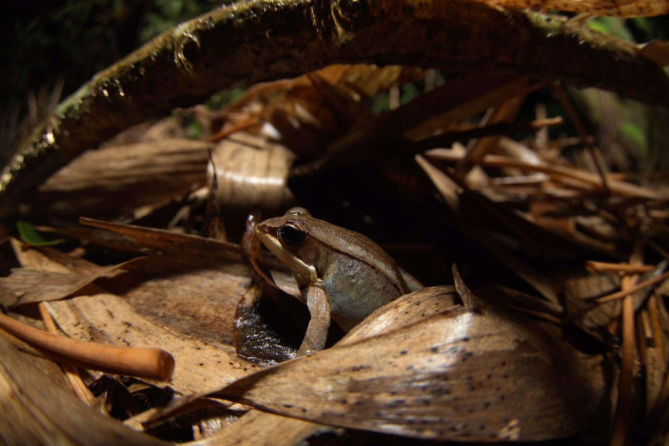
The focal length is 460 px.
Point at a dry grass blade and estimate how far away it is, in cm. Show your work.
Position in the image: (172, 241)
Edges: (79, 220), (240, 256)
Apparent size = sqrt((240 - 79)^2 + (256 - 220)^2) = 165 px
Actual size ≈ 4.3 cm
Distance = focal length * actual size / apparent size = 460 * 4.3 / 165 = 12.0 cm
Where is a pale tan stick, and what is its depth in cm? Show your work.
Position in the image: (582, 133)
Edges: (556, 83), (609, 192)
Apparent size = sqrt((609 - 556)^2 + (192 - 83)^2) = 121 px
Actual size ≈ 4.4 cm
Distance = focal length * actual size / apparent size = 460 * 4.4 / 121 = 16.7 cm
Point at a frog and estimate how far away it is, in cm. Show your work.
Position in the image: (332, 271)
Edges: (269, 219), (374, 309)
Apparent size = sqrt((374 - 269)^2 + (309 - 219)^2) = 138 px
Actual size ≈ 3.4 cm
Distance = focal length * actual size / apparent size = 460 * 3.4 / 138 = 11.3 cm
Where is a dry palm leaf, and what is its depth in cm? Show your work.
Position in the image: (433, 378)
Edges: (185, 402), (600, 375)
Apparent size = sqrt((600 - 185)^2 + (402 - 375)^2) = 416 px
Actual size ≈ 7.4 cm
Distance = focal length * actual size / apparent size = 460 * 7.4 / 416 = 8.2 cm
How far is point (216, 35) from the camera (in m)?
0.107
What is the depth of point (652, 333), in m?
0.116
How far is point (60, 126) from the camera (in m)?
0.135
